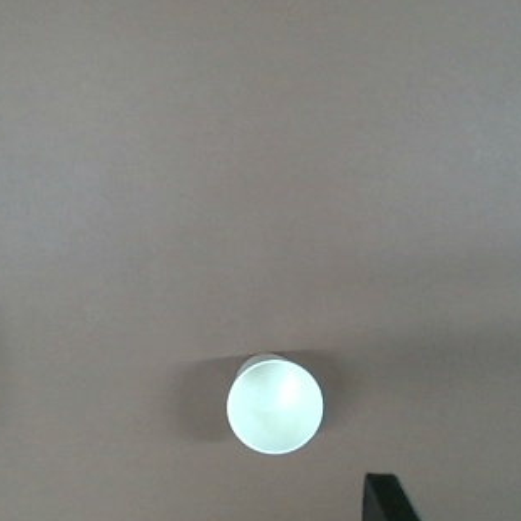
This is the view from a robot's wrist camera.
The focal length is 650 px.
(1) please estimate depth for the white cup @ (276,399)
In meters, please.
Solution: 0.521
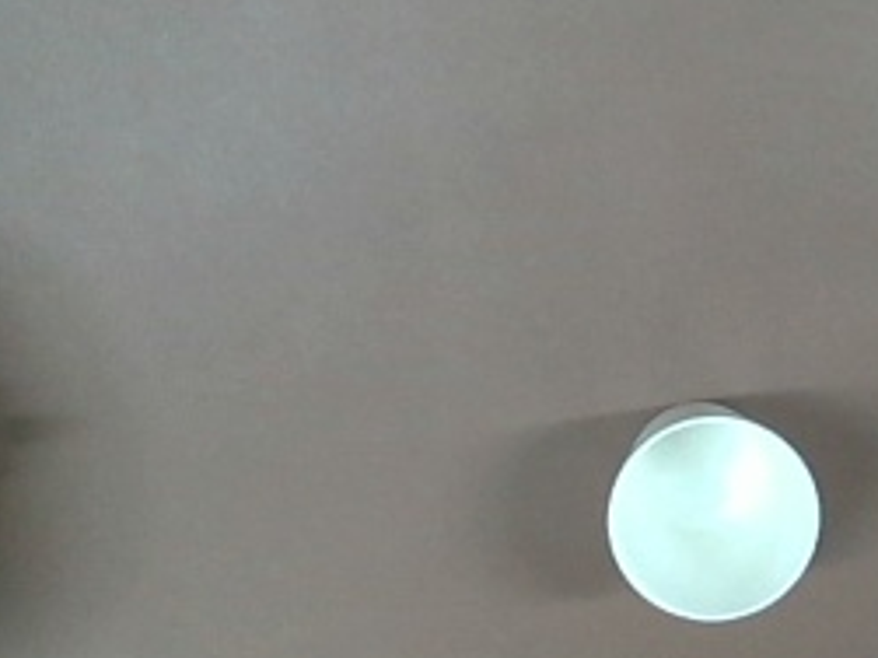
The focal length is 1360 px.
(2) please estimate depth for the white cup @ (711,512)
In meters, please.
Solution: 0.494
